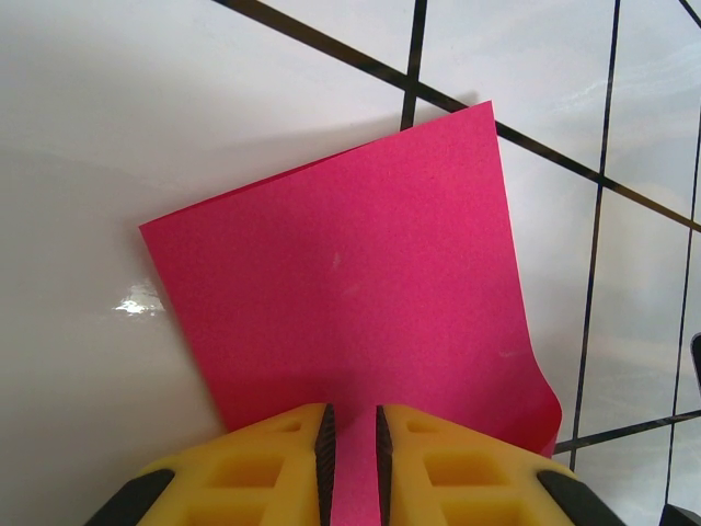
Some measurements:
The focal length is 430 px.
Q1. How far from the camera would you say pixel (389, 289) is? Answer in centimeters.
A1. 10.1 cm from the camera.

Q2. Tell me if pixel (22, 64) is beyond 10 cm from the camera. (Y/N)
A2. N.

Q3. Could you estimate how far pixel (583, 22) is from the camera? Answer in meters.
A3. Somewhere near 0.152 m.

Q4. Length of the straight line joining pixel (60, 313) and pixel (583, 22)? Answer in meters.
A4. Somewhere around 0.180 m.

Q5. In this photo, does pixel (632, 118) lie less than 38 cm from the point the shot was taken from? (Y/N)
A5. Y.

